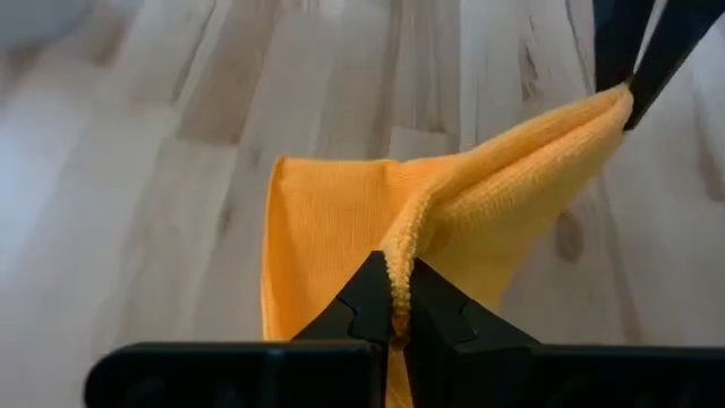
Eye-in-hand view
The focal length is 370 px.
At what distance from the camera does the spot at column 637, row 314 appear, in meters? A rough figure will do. The camera is 0.20 meters from the spot at column 637, row 314.
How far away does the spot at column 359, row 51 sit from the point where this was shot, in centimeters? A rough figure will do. Close to 25 centimeters.
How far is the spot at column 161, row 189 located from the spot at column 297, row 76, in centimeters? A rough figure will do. approx 11 centimeters
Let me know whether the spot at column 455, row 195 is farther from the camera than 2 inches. Yes
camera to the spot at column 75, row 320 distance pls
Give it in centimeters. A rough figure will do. Approximately 17 centimeters.
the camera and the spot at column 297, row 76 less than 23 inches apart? Yes
